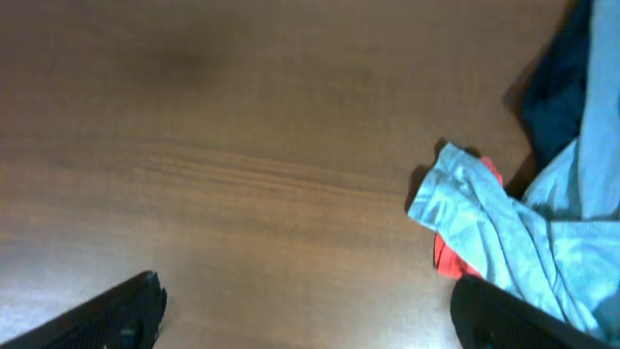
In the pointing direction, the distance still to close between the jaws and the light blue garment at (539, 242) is 19 centimeters.
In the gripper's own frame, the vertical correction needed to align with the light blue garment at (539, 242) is 13 centimeters down.
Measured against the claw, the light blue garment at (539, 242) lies right.
